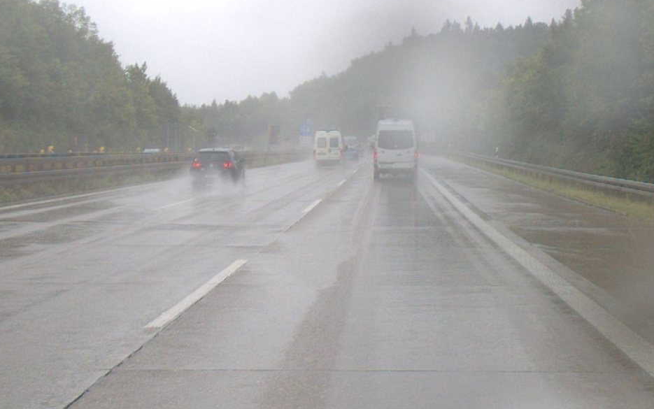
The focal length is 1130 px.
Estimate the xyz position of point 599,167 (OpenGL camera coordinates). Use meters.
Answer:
(11.47, 1.48, -46.93)

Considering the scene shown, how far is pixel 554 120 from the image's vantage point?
70.7m

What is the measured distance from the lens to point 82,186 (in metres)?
38.9

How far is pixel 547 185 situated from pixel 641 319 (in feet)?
103

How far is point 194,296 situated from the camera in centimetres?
1187

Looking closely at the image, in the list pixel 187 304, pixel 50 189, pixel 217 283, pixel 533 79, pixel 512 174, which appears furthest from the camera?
pixel 533 79

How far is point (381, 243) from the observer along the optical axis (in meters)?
49.4

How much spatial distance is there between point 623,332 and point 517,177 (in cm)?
4088

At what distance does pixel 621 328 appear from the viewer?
31.6 ft

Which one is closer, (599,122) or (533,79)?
(599,122)

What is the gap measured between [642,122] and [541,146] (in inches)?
1242

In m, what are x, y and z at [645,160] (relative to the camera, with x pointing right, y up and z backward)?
(12.60, 1.65, -44.00)

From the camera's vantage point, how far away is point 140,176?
157 ft

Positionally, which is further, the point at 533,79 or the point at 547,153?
the point at 533,79

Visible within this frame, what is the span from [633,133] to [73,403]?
42.6 m

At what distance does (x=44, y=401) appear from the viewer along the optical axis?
683cm

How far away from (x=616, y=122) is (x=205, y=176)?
67.4ft

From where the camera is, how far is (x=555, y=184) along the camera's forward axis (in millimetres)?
39297

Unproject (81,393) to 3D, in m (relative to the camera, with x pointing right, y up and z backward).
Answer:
(-1.46, -1.08, -6.96)

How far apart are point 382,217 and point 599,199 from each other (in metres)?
18.9

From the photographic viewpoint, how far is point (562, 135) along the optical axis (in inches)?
2728

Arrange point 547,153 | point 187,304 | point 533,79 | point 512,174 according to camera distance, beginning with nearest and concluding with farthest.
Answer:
1. point 187,304
2. point 512,174
3. point 547,153
4. point 533,79
